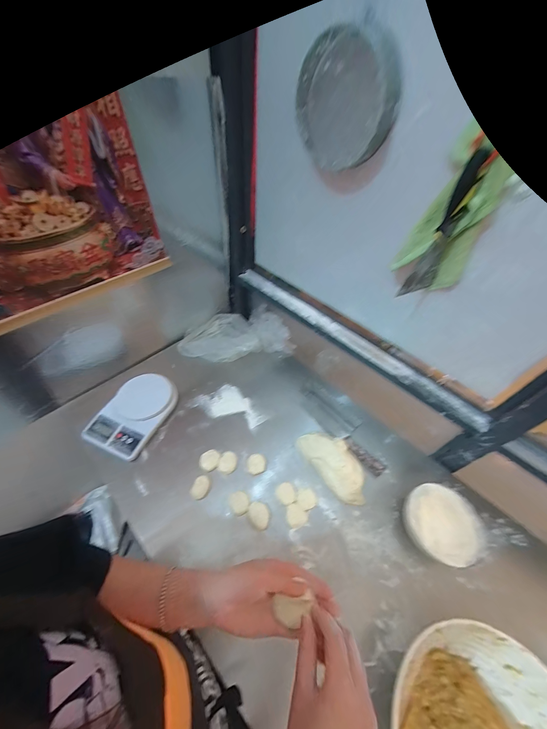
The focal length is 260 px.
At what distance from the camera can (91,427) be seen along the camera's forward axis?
2.085 feet

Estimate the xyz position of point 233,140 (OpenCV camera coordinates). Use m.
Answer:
(-0.098, -0.546, 0.640)

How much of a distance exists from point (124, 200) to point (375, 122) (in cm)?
47.0

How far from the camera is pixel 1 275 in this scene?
44.2cm

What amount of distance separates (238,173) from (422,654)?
1010 millimetres

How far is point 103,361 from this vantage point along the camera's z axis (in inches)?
27.43

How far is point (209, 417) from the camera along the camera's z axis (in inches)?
27.53

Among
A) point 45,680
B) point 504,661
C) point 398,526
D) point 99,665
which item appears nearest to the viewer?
point 45,680

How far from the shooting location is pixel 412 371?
2.034 ft

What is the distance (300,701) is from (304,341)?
747 mm

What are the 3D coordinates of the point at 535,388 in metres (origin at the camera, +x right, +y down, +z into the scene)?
(0.457, 0.042, 0.457)

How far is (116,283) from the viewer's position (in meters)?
0.599

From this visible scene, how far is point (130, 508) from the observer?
55.5 cm

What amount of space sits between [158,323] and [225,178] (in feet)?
1.456

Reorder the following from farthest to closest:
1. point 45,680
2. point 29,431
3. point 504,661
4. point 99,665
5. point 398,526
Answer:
point 29,431
point 398,526
point 504,661
point 99,665
point 45,680

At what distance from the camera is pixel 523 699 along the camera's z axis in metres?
0.378

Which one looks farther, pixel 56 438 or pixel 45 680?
pixel 56 438

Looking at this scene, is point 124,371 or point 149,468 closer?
point 149,468

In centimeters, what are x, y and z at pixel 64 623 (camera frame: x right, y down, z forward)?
(-17.7, 22.0, 22.2)

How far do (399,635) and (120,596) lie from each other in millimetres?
463

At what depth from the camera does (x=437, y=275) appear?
0.471 meters

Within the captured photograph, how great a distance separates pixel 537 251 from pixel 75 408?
1.008 meters

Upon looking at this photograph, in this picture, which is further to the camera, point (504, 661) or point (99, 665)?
point (504, 661)
